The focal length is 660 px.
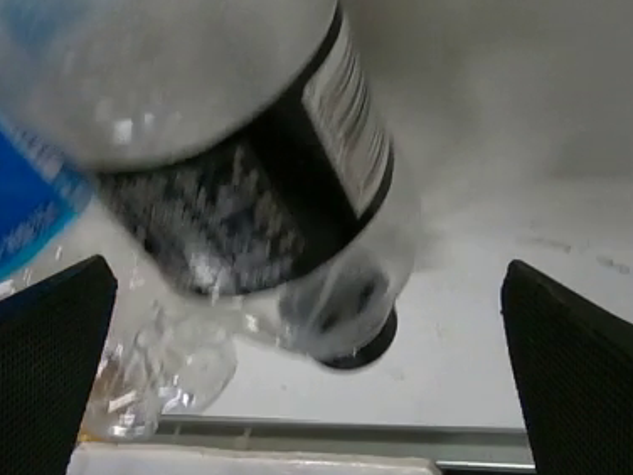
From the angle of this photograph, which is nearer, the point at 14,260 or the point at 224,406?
the point at 14,260

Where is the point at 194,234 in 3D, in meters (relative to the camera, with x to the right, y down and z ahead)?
(-0.021, -0.001, 0.112)

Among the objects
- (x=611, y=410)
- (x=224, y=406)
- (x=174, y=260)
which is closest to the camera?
(x=611, y=410)

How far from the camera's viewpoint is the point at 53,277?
129 mm

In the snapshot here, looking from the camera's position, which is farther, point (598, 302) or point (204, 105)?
point (598, 302)

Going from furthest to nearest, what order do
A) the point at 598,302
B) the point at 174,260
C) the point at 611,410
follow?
the point at 598,302, the point at 174,260, the point at 611,410

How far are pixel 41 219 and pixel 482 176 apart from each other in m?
0.105

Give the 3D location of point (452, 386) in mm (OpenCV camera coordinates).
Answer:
(57, 63, 281)

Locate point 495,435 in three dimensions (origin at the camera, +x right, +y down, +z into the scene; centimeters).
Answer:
(8.6, 9.4, 31.9)

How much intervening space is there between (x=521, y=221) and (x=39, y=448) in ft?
0.417

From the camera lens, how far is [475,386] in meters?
0.276

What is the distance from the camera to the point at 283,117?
10.1cm

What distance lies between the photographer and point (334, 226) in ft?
0.398

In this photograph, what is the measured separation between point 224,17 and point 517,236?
11.8cm

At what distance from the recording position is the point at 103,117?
98mm

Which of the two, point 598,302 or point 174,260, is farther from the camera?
point 598,302

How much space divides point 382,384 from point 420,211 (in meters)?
0.133

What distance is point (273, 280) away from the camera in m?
0.125

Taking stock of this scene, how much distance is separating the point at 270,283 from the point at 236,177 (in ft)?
0.096

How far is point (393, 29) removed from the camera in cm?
13.4

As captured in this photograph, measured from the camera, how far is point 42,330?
4.61 inches

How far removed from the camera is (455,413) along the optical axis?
0.307m
